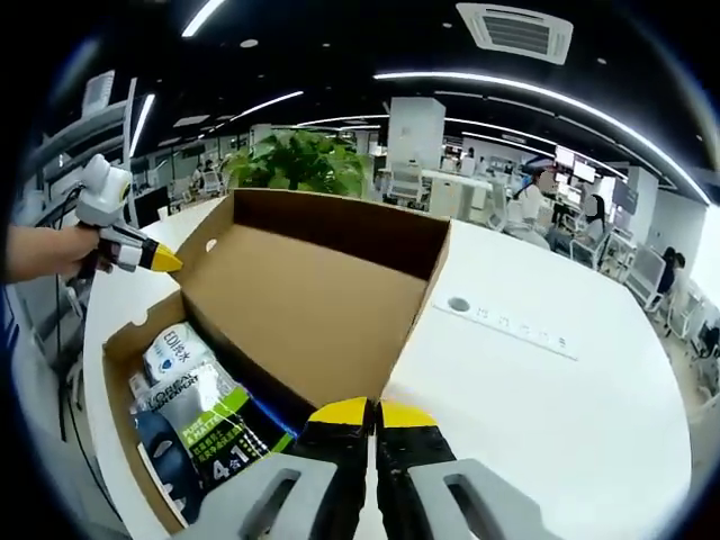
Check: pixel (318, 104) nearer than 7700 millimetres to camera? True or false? True.
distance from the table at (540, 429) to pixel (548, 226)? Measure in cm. 294.7 centimetres.
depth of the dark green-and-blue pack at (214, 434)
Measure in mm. 127 millimetres.
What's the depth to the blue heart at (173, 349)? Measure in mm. 193 millimetres.
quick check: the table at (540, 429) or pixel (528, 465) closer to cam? Pixel (528, 465).
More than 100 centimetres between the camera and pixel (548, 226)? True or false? True.
